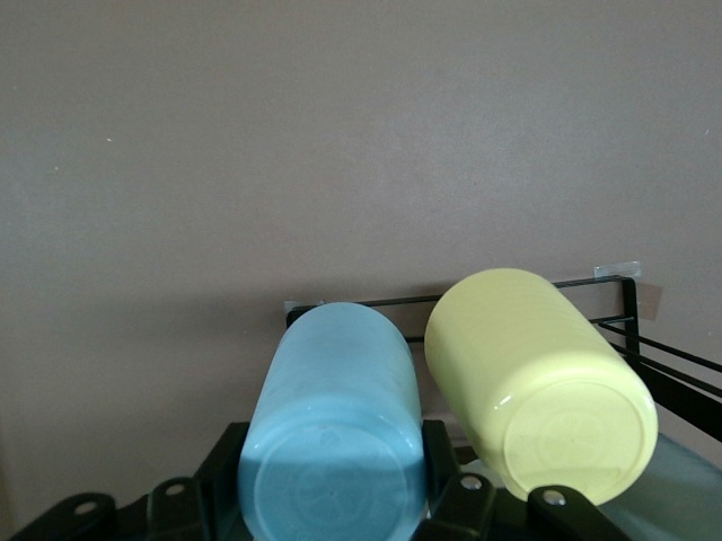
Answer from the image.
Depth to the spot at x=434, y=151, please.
I'd say 11.3 inches.
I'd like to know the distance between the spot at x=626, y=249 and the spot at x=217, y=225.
About 10.9 inches.
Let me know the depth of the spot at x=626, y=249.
Its depth is about 11.6 inches.
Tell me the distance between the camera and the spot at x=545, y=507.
Approximately 4.0 inches.
